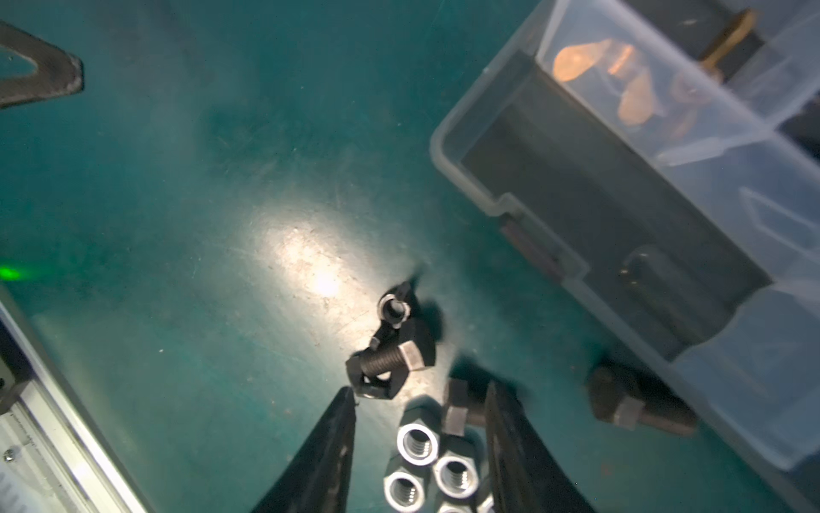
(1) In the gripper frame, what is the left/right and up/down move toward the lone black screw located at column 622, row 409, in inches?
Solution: 3.6 inches to the right, then 1.1 inches down
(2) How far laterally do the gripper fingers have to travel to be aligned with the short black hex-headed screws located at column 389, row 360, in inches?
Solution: 0.6 inches to the left
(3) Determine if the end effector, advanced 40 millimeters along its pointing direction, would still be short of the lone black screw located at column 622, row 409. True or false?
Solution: false
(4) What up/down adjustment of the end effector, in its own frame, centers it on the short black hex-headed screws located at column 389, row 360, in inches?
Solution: 1.2 inches down
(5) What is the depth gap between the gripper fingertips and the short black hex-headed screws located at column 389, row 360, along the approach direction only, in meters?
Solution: 0.052 meters
